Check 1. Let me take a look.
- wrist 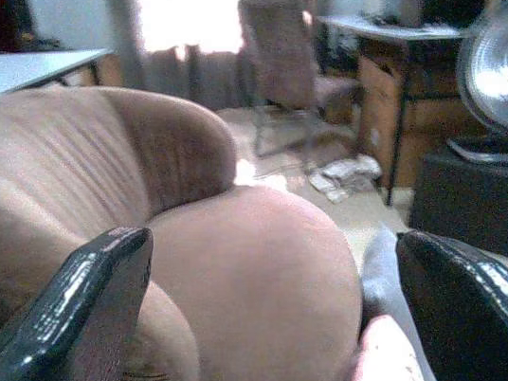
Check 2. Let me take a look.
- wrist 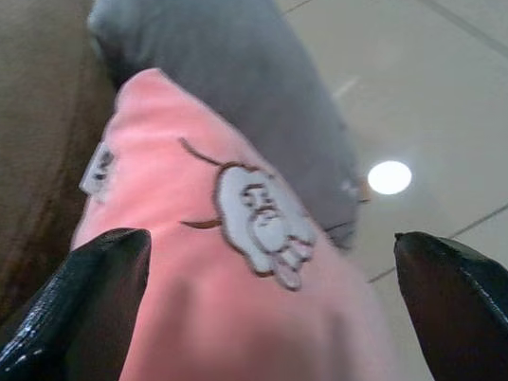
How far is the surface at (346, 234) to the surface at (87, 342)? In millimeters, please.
393

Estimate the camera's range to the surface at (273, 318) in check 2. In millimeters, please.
165

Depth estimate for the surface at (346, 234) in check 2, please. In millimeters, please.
436

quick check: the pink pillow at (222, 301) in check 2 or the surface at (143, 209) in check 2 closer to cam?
pink pillow at (222, 301) in check 2

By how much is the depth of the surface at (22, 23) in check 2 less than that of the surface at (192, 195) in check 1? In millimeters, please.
769

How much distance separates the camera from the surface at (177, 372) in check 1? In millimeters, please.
423

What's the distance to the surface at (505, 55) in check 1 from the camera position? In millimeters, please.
1210

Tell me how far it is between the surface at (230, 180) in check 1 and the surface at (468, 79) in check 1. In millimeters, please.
833

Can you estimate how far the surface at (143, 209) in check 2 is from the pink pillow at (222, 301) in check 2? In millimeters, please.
58

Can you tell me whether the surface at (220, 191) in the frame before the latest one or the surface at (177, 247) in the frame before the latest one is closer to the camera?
surface at (177, 247) in the frame before the latest one

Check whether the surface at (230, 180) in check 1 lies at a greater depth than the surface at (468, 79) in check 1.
no

